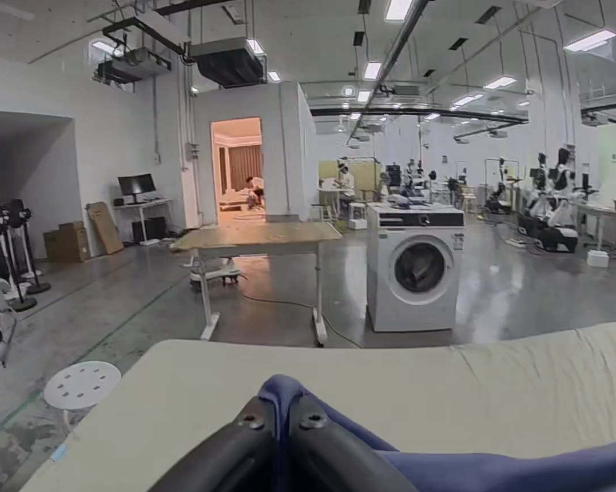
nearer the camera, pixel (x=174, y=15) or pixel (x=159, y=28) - pixel (x=159, y=28)
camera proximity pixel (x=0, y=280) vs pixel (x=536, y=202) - pixel (x=0, y=280)
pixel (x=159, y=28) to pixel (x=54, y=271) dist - 3.87 m
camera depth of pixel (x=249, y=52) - 5.05 m
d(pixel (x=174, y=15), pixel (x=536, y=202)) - 7.68 m
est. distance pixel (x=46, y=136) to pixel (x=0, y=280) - 5.16 m
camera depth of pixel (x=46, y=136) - 4.01 m
